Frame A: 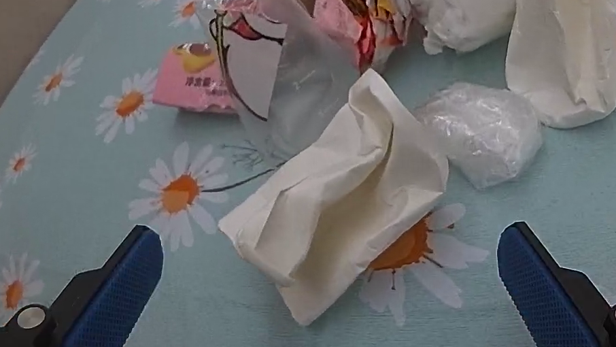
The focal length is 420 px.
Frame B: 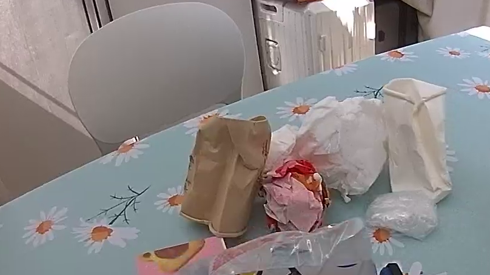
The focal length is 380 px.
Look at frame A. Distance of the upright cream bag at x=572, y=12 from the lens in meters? It's 0.133 metres away.
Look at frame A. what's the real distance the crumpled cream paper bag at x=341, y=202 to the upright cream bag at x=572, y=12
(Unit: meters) Estimated: 0.109 metres.
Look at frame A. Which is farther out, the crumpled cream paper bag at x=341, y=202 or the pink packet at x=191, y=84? I think the pink packet.
